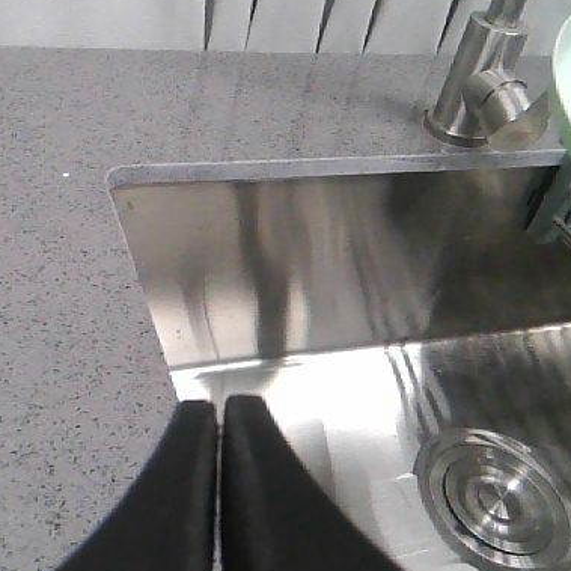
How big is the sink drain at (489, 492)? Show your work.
Real size ≈ 12.2 cm
Edges: (454, 430), (534, 570)
Size in pixels = √((534 − 454)² + (570 − 430)²) = 161 px
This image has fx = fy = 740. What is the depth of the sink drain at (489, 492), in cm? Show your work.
Depth = focal length × real size ÷ size in pixels = 740 × 12.2 ÷ 161 = 56.1 cm
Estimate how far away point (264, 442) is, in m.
0.10
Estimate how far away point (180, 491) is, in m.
0.09
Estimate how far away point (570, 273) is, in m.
0.68
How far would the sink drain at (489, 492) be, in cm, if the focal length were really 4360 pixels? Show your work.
Depth = focal length × real size ÷ size in pixels = 4360 × 12.2 ÷ 161 = 330.4 cm
